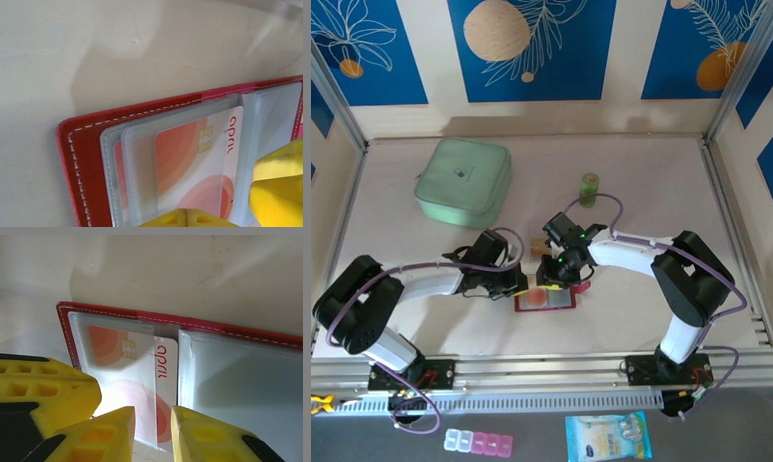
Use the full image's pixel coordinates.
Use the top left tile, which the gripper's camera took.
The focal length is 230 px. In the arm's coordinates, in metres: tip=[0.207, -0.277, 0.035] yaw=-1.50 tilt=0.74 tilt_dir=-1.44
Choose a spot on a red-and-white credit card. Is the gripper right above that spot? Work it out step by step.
Red-and-white credit card: at (195, 166)
Where the gripper would land: (173, 209)
Gap right in the image ≈ 0.013 m
Gap up in the image ≈ 0.017 m
Image right, in the arm's axes = (cos(yaw), sin(yaw)) = (cos(-1.50), sin(-1.50)) = (0.071, -0.997)
Image up, in the arm's axes = (-sin(yaw), cos(yaw)) = (0.997, 0.071)
Move = gap right × image right + gap up × image up = 0.013 × (0.071, -0.997) + 0.017 × (0.997, 0.071) = (0.018, -0.012) m
Goal = tip + move = (0.207, -0.277) + (0.018, -0.012) = (0.225, -0.289) m
Length of the move = √(0.018² + (-0.012)²) = 0.022 m
Lined up (within 0.02 m)? 0.022 ≥ 0.02, so no
